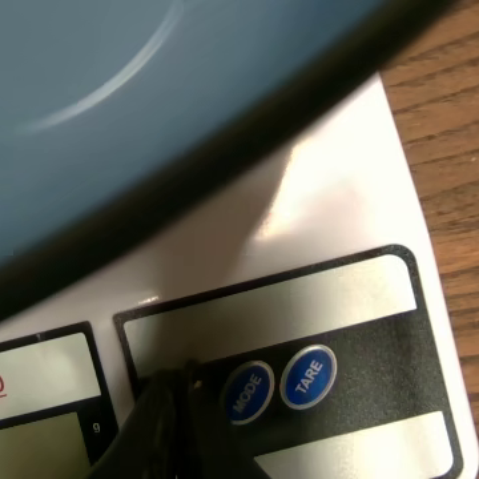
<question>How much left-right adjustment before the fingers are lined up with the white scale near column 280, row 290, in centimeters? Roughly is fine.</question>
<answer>Approximately 2cm right.</answer>
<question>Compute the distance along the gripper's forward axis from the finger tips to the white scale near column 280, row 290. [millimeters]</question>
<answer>About 11mm.</answer>
